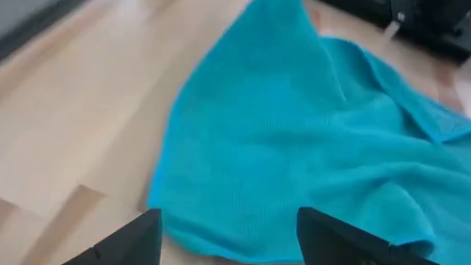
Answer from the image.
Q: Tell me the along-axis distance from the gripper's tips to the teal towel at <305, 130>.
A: 5.2 inches.
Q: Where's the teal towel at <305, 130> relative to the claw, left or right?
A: Right.
